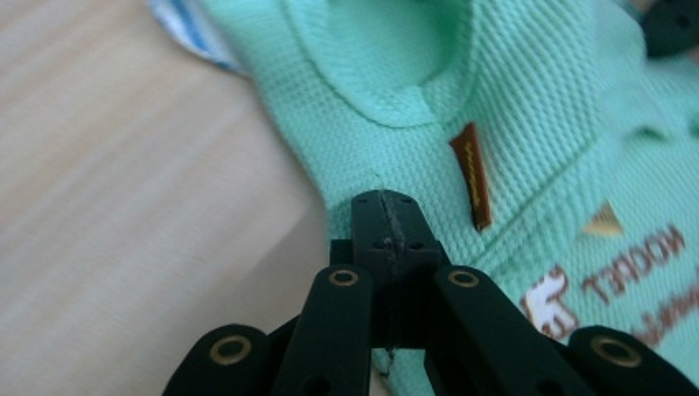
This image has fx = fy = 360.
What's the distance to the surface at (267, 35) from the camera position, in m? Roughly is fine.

0.12 metres

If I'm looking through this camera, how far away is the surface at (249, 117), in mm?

120 millimetres

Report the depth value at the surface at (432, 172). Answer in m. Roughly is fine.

0.10 metres

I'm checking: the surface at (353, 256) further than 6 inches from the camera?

no

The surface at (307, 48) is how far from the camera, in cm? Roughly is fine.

12 centimetres

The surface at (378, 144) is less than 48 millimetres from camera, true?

no

